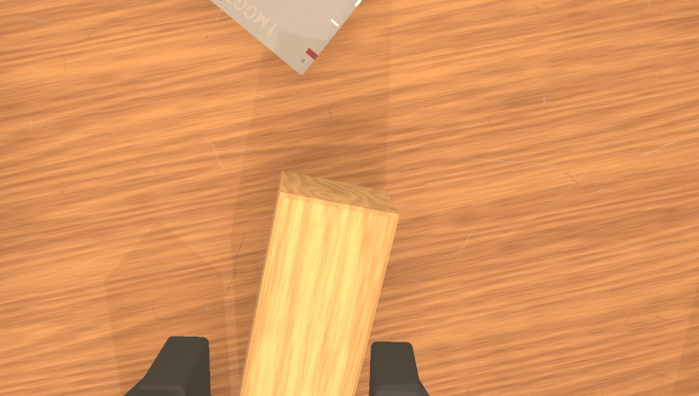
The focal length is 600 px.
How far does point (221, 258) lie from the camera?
0.782ft

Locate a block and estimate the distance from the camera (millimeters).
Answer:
(318, 288), 207 millimeters

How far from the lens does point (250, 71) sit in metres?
0.221

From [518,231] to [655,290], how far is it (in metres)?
0.070

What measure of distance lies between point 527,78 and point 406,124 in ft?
0.163

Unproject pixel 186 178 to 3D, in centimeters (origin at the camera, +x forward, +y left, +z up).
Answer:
(22.9, 6.2, 0.7)

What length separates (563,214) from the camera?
24.6 centimetres

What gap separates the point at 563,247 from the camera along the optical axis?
25.0 centimetres

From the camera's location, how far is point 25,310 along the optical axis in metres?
0.237

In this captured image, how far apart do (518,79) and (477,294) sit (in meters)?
0.090

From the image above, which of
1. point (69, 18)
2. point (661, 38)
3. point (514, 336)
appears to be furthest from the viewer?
point (514, 336)

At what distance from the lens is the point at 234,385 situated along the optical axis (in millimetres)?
254

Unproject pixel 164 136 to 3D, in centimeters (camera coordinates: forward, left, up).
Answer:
(22.4, 6.9, 2.3)

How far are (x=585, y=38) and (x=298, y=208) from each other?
5.06 inches

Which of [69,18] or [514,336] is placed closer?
[69,18]

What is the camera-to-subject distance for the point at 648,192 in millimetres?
247

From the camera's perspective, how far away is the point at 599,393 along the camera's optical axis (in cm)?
27.1

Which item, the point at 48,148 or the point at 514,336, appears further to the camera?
the point at 514,336
